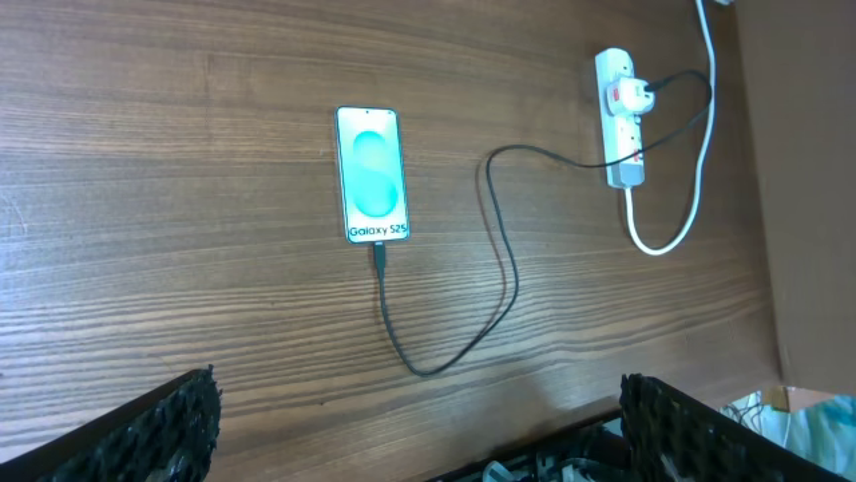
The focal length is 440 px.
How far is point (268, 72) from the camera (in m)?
0.43
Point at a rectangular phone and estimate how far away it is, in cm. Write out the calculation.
Pixel: (367, 125)
Edge pixels: (366, 107), (378, 240)
Apparent size = √((378 - 366)² + (240 - 107)²) = 134 px
True size ≈ 14.4 cm
Distance = focal length · true size / apparent size = 440 · 14.4 / 134 = 47.3 cm
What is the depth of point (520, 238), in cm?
55.9
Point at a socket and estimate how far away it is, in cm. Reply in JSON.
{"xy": [613, 62], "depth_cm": 63.6}
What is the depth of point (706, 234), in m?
0.75
